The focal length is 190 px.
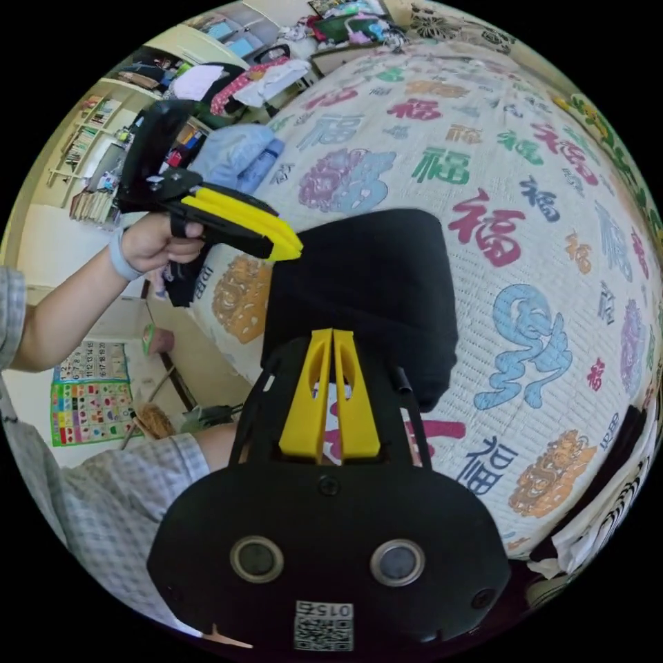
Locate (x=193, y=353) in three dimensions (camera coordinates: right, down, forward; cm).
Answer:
(-110.1, 13.9, 130.4)

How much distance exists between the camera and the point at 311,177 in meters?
0.29

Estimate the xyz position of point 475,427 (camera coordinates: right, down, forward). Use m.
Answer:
(0.173, 0.110, 0.181)

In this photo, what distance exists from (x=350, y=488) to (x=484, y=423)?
0.23m

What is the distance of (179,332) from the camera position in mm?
1406

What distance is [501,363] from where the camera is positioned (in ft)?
0.57

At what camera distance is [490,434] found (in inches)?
6.75

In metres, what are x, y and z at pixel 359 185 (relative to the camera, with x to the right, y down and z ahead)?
(0.042, -0.240, 0.254)

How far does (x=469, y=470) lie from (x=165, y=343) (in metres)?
2.01

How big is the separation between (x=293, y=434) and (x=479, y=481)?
0.28 metres

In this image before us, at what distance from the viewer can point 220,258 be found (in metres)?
0.38

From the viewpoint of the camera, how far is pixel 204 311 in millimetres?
390

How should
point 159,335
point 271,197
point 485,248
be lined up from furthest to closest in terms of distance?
1. point 159,335
2. point 271,197
3. point 485,248

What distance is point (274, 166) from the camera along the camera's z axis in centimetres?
33.4

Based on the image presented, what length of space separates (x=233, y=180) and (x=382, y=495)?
0.50 meters

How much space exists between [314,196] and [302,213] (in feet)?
0.13

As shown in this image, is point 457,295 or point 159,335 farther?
point 159,335

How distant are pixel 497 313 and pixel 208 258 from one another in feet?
1.88

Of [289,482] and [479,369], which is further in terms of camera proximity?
[479,369]

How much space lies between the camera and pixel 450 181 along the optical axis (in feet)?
0.64

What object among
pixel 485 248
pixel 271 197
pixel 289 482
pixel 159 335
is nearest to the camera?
pixel 289 482

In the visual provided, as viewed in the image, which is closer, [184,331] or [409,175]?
[409,175]

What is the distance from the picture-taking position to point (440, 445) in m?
0.20
